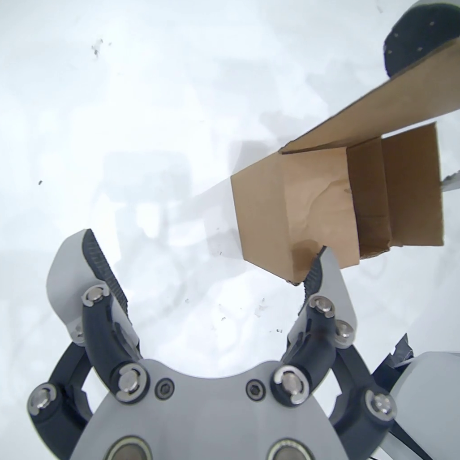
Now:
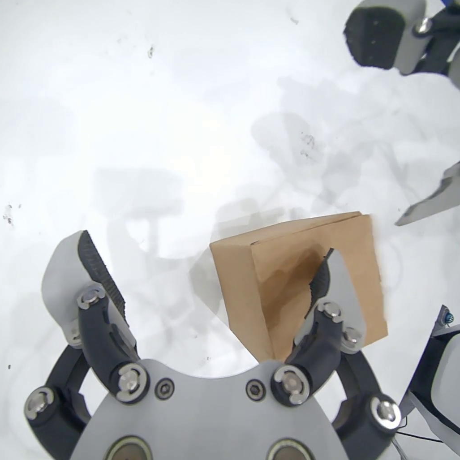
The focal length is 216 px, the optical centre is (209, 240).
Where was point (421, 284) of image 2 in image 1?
[415, 277]
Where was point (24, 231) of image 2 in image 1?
[105, 66]
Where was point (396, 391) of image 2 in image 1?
hidden
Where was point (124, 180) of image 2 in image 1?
[206, 63]
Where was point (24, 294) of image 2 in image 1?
[83, 121]
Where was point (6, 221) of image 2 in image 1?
[92, 51]
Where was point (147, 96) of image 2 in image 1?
[248, 6]
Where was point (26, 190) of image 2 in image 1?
[120, 33]
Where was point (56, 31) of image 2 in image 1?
out of view
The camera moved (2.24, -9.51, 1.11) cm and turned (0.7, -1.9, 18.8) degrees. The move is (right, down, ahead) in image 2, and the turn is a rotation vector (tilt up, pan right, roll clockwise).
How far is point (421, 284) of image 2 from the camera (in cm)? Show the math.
Same point in image 1: (415, 277)
Lens distortion: too large to triangulate
Estimated depth ≈ 25.2 cm
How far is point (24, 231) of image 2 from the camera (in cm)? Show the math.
Same point in image 1: (105, 66)
Lens distortion: too large to triangulate
Estimated depth ≈ 15.4 cm
